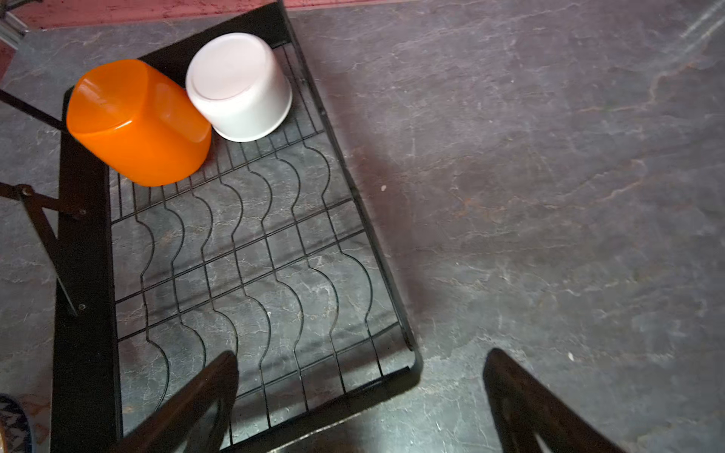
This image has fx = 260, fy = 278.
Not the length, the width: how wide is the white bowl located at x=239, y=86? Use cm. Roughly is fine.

10 cm

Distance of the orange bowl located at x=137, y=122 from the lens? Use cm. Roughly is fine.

24 cm

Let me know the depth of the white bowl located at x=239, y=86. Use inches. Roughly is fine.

10 in

